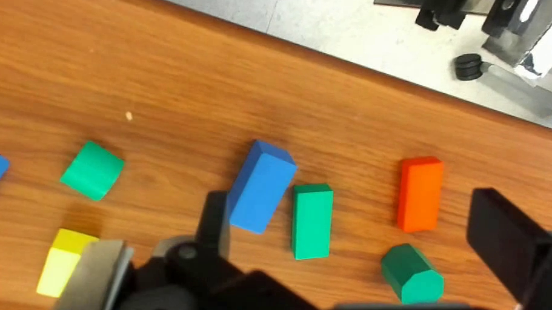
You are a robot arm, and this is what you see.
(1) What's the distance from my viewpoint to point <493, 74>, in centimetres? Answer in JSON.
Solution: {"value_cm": 125.1}
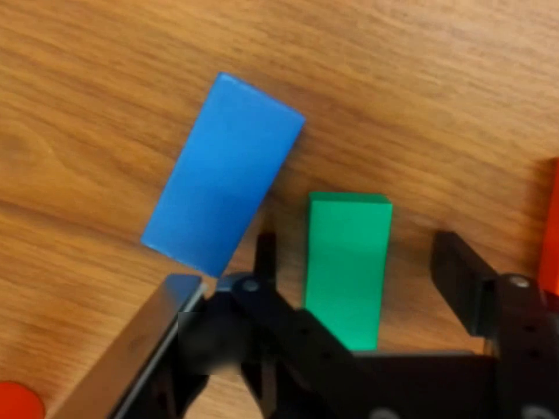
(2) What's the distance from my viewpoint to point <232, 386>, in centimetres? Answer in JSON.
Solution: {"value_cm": 19.4}
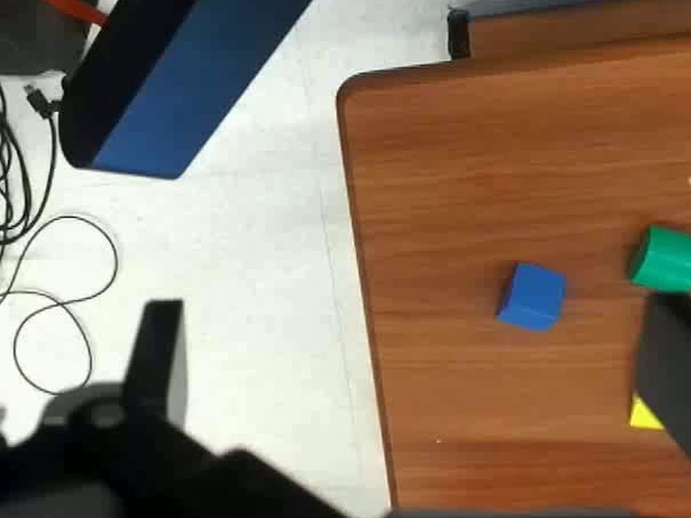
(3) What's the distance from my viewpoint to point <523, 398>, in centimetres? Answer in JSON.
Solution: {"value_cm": 56.4}
